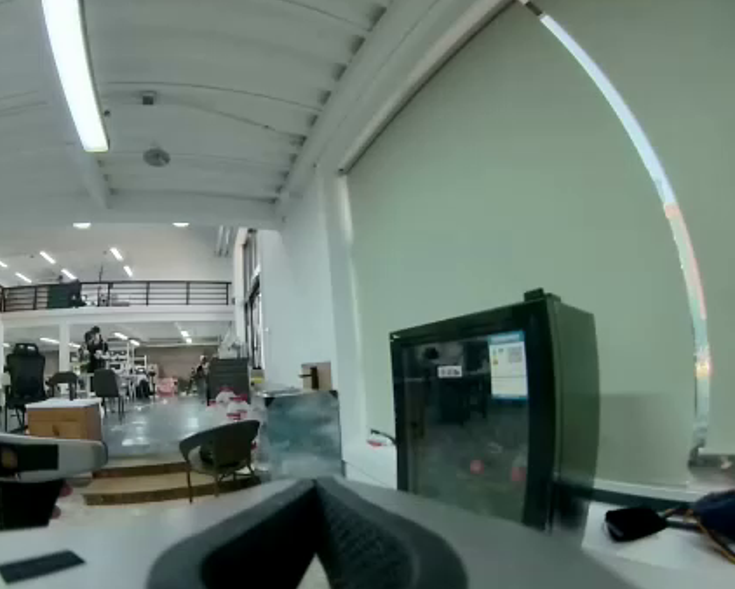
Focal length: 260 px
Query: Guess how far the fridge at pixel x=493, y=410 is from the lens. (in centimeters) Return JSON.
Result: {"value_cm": 42.5}
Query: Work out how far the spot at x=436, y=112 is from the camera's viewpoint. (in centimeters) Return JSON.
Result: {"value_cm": 140.6}
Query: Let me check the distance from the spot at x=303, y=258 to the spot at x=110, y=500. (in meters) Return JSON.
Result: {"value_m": 2.615}
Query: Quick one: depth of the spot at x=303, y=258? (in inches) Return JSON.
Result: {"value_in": 94.0}
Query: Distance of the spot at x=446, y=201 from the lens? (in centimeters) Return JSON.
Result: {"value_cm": 135.0}
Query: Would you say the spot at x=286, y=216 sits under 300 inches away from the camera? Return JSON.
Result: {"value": true}
